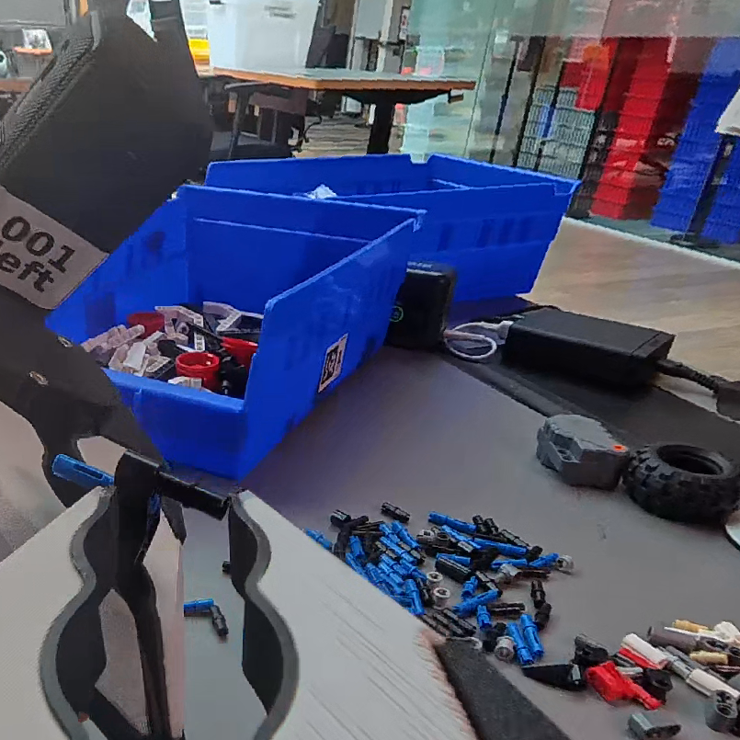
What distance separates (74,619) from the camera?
8.8 cm

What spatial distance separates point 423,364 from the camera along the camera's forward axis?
62.8cm

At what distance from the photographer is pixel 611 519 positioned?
43.1 cm

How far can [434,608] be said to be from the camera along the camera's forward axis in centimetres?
33.0

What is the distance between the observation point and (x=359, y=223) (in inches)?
25.17

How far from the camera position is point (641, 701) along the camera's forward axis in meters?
0.29

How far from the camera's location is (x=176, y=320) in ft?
2.07
